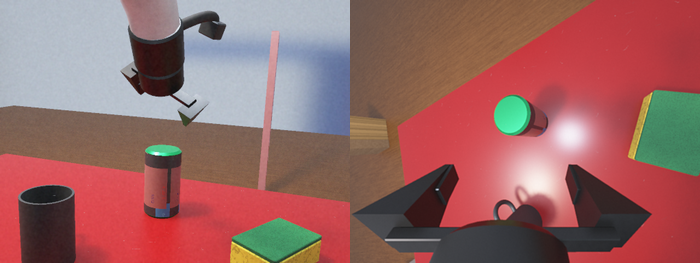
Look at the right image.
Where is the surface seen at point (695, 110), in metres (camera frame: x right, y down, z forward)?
(0.239, -0.030, 0.195)

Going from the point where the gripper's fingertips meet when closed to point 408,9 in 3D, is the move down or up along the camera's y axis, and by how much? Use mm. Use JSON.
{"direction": "up", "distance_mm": 1532}

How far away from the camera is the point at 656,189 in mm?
237

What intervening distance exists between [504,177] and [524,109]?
215mm

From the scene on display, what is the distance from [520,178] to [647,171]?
9.70 inches

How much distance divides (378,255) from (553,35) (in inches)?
111.03

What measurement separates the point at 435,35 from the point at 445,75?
50.2cm

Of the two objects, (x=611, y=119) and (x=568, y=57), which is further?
(x=568, y=57)

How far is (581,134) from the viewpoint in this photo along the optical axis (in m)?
0.289

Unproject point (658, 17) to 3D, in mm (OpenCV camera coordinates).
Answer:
(240, -204, 249)

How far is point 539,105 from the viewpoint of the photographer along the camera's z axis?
32.8 cm

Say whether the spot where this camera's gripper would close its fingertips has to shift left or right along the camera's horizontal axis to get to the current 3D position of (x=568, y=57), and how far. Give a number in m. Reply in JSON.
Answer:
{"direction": "right", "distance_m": 0.107}

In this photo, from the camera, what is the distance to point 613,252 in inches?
10.07

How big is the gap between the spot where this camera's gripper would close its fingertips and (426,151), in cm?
49.2

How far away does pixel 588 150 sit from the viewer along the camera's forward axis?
0.282m

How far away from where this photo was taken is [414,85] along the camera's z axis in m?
1.559

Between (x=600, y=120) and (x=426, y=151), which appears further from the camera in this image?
(x=426, y=151)

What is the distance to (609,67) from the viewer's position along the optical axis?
0.902 ft

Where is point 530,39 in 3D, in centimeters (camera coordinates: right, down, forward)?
(3.8, -68.2, 102.7)

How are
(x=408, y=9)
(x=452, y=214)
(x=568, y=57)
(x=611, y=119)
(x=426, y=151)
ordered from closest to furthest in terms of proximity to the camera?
(x=611, y=119) < (x=568, y=57) < (x=452, y=214) < (x=426, y=151) < (x=408, y=9)

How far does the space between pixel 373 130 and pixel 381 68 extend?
893 mm

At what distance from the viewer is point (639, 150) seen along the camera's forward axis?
21.7 centimetres

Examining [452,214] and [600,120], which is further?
[452,214]

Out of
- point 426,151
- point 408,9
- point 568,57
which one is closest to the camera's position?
point 568,57

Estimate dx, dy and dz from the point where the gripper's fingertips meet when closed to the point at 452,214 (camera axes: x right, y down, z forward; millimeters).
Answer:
(-206, 217, 303)

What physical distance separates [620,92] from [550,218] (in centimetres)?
29.6

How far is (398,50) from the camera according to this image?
173.8cm
